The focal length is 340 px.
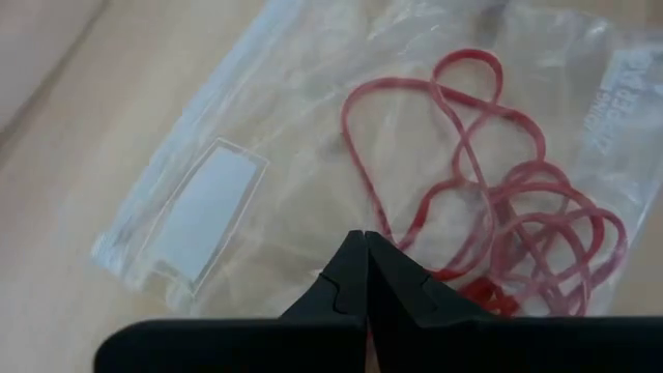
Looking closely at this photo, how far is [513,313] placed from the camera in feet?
0.33

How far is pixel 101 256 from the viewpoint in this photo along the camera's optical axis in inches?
4.54

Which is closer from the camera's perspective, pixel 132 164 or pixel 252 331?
pixel 252 331

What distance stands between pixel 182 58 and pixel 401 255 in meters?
0.12

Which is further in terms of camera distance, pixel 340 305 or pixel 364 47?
pixel 364 47

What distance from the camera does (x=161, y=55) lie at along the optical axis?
135mm

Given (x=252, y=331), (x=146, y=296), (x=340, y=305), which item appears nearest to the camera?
(x=252, y=331)

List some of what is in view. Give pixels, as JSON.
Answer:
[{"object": "red rubber bands", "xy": [497, 207]}, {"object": "clear plastic bag", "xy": [238, 177]}]

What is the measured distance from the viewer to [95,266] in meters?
0.11

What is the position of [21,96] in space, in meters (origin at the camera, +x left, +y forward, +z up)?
(0.129, 0.137, 0.038)

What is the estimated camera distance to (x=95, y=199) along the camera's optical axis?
120 millimetres

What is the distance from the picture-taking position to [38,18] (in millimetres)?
149

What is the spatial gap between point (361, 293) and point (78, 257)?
10.6 cm

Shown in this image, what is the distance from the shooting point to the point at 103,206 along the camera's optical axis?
0.391ft

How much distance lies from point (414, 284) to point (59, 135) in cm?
14.4

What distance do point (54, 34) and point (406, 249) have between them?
17.4 centimetres

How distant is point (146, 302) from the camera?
10.8 cm

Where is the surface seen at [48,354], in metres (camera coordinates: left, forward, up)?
(0.091, 0.106, -0.053)
